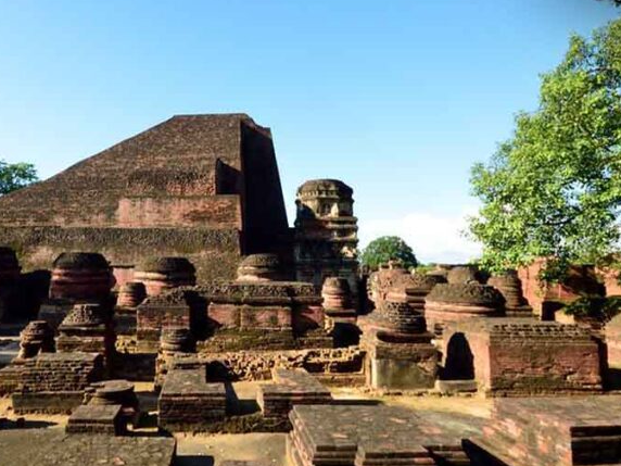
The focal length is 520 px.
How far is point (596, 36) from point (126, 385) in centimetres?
1457

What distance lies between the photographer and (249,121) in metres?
34.4

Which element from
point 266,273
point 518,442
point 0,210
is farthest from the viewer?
point 0,210

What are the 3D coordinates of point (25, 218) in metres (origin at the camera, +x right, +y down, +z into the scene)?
(-14.11, -0.68, 23.78)

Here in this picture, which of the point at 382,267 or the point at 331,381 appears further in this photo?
the point at 382,267

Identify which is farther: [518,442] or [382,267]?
[382,267]

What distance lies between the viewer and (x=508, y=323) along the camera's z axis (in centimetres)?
810

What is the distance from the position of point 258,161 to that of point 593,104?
75.9ft

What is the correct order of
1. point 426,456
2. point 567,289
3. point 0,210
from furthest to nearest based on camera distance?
point 0,210 > point 567,289 > point 426,456

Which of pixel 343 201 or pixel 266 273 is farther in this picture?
pixel 343 201

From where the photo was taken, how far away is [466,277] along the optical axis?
15.3 meters

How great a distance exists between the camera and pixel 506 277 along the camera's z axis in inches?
583

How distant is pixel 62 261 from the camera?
12.4 m

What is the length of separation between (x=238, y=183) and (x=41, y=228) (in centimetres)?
1026

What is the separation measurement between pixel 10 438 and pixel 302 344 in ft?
17.1

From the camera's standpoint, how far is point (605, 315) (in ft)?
47.4

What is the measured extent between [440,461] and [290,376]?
2.64 meters

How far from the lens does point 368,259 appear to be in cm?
6455

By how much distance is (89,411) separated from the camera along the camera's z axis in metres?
4.70

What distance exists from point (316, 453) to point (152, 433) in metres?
2.30

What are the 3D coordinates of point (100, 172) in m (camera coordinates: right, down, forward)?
(-11.80, -3.41, 27.57)

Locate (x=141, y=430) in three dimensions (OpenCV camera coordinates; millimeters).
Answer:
(-1796, 2092, 5352)

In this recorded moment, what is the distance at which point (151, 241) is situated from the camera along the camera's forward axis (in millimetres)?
20212
